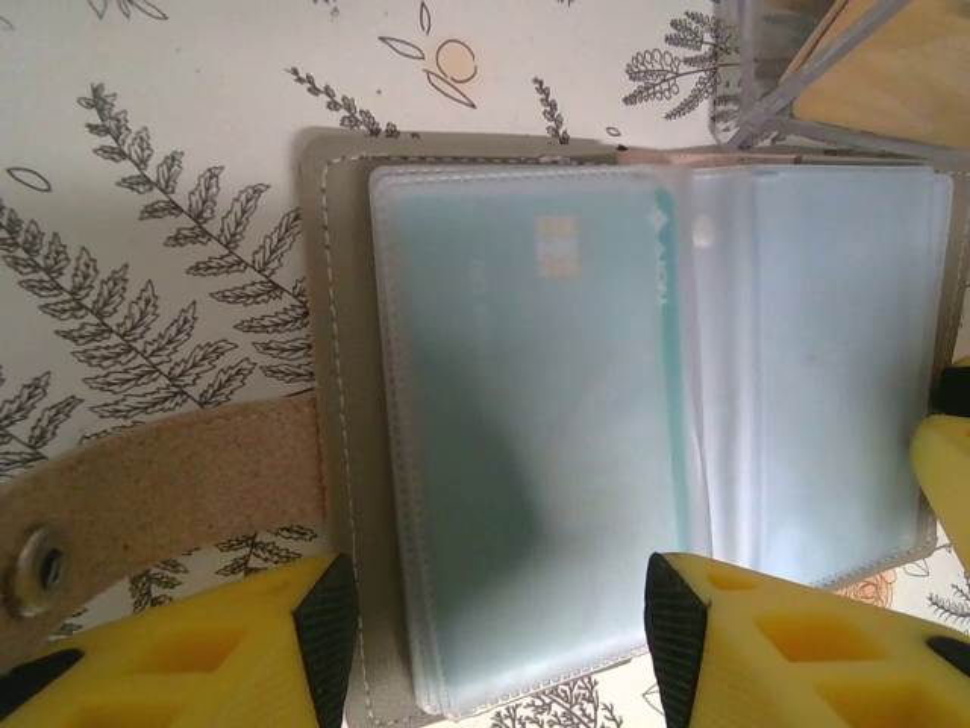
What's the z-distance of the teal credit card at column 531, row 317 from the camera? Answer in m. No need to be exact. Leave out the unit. 0.10
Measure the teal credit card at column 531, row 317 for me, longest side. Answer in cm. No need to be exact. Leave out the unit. 10
